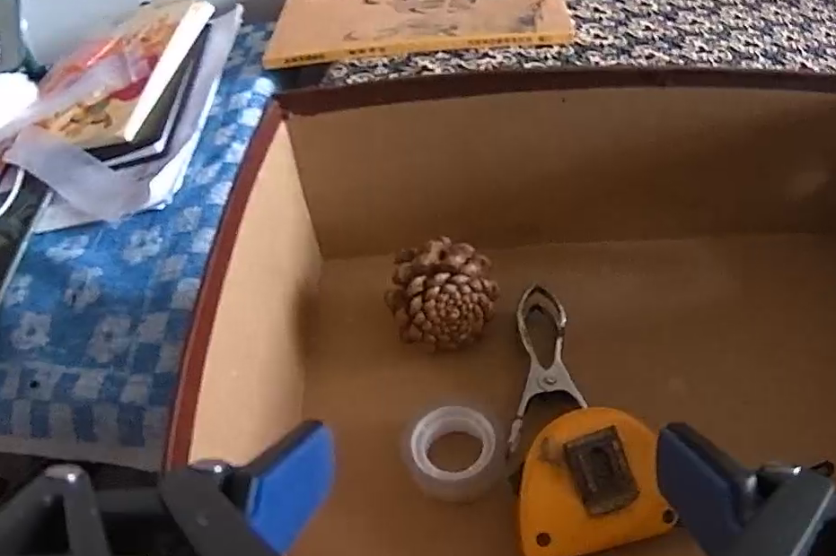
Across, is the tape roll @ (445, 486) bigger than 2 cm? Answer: Yes.
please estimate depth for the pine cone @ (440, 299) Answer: Close to 29.1 cm.
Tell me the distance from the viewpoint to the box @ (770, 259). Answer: Around 35.6 cm.
